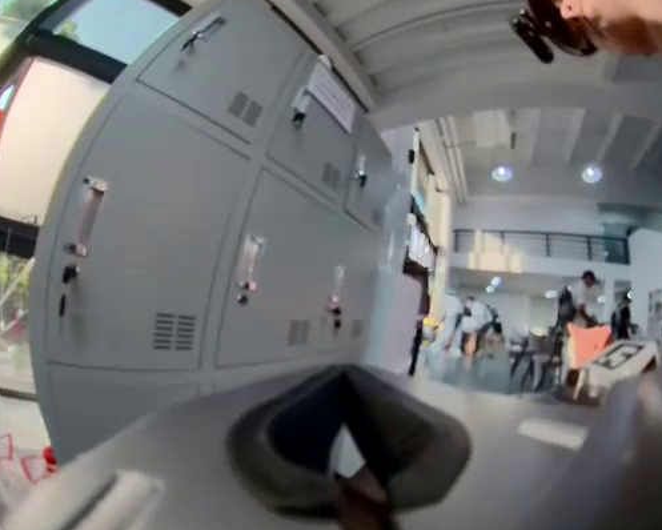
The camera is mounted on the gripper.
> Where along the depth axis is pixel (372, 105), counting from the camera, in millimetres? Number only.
1454
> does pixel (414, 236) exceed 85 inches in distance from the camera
yes
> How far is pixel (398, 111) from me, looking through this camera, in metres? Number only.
1.386
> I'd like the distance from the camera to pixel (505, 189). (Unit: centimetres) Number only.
484.6
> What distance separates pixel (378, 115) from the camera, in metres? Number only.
1.486
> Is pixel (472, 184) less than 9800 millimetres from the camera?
yes
